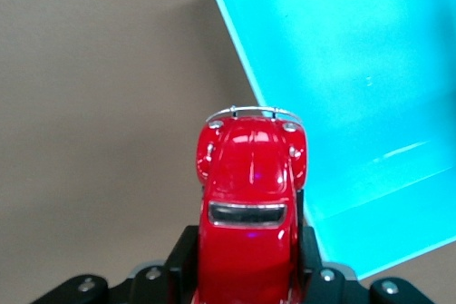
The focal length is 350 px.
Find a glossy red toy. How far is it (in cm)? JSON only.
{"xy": [250, 160], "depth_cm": 13.4}
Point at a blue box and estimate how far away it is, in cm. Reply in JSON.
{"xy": [382, 19], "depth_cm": 37.6}
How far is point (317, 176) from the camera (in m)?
0.422
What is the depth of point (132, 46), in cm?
35.6
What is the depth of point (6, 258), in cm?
41.1
